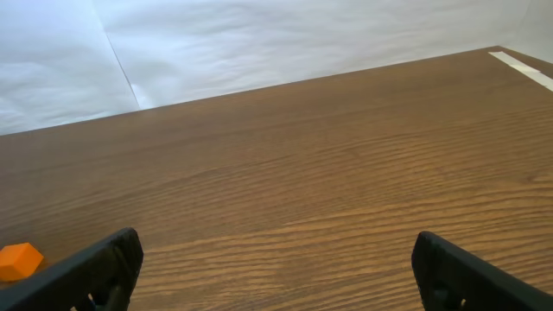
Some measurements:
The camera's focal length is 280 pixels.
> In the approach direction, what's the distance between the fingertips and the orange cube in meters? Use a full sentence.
Counting only the direction the gripper points, the orange cube is ahead of the jaw tips by 0.131m.
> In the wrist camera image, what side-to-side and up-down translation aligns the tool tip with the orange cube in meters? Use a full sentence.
To point right at the orange cube, I need to shift 0.268m to the left and 0.157m down.
